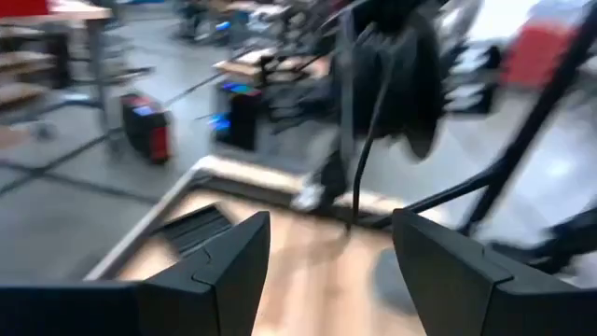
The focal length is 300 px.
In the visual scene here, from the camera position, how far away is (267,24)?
4477 mm

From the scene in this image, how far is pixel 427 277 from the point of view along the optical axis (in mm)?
81

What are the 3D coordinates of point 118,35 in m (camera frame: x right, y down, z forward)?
(-3.185, -2.365, 5.223)

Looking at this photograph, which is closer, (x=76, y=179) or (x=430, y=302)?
(x=430, y=302)

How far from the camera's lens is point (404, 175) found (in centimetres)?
278.3

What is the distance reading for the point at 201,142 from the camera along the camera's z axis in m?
2.721

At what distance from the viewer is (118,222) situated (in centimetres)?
172.4

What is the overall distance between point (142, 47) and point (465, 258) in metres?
6.149

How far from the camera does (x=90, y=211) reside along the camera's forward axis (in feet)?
5.770

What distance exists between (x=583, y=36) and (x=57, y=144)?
296.5cm

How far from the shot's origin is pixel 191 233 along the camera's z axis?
66.0 cm

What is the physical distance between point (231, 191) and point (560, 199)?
333.5cm

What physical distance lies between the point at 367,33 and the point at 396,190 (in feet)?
8.032

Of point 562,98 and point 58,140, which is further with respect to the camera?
point 58,140

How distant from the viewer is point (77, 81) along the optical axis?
10.782ft

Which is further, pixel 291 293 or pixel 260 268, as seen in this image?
pixel 291 293

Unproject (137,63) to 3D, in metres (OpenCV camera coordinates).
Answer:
(-2.380, -1.557, 4.383)

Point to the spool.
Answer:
(392, 69)
